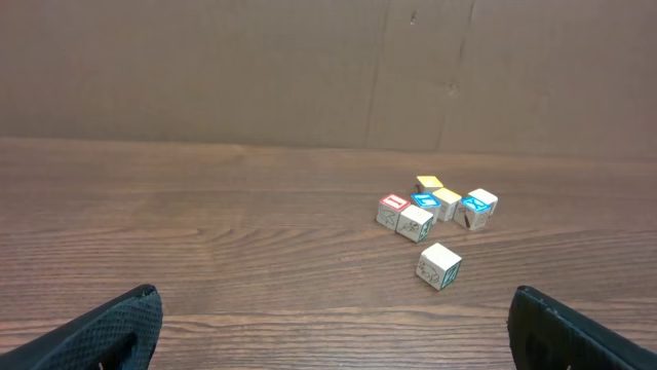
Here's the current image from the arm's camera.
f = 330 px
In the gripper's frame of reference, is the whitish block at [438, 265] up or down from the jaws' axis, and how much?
You'd move 142 mm down.

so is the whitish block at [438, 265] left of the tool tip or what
no

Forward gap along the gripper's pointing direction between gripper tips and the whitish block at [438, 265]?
About 189 mm along the axis.

